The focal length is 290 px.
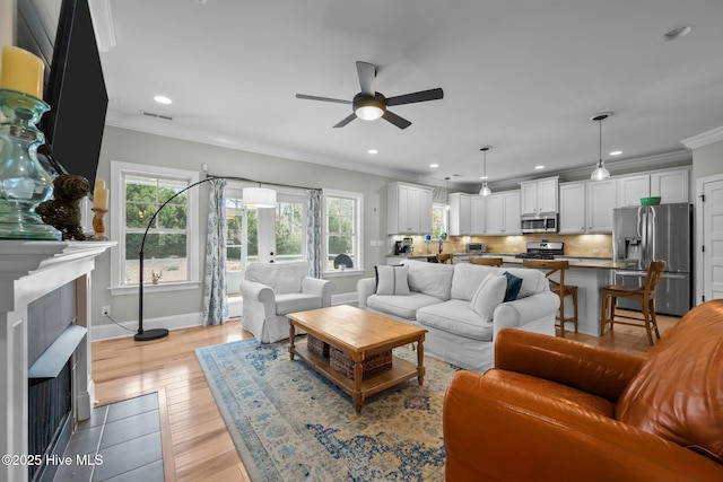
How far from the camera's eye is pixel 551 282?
12.6ft

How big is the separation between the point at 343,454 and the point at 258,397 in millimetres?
909

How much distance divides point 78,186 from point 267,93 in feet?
7.82

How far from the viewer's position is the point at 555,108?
134 inches

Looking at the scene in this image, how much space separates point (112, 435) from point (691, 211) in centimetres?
769

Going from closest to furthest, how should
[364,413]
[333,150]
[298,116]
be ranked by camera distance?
[364,413] → [298,116] → [333,150]

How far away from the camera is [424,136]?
14.2 ft

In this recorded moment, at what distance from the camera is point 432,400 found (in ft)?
7.22

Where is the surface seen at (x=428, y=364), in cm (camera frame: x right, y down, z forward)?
(66, 120, 283)

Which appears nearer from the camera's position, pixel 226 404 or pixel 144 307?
pixel 226 404

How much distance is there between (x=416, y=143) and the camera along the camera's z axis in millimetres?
4691

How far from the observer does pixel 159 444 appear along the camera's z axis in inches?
69.3

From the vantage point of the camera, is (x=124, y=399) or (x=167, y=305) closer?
(x=124, y=399)

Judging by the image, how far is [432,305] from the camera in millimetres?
3338

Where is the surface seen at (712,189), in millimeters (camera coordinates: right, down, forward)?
(4977, -737, 4105)

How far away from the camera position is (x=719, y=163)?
4.04 meters

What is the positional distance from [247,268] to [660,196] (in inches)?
278

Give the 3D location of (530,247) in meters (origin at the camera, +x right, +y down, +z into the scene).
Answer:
(4.12, 0.17, 7.06)

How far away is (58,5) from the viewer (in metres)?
1.62

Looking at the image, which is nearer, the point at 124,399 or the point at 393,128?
the point at 124,399

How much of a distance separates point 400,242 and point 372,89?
444 cm

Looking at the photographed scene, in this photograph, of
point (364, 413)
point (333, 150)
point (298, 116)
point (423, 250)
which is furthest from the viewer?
point (423, 250)

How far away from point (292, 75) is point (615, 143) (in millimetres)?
5108
